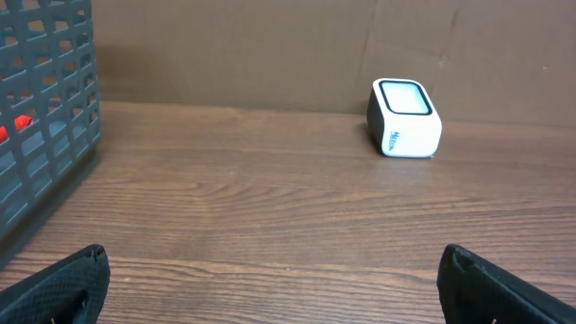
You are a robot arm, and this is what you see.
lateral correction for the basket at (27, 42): left by 19.6 cm
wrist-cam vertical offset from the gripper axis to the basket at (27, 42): up by 4.1 cm
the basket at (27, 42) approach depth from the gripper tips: 19.2 cm
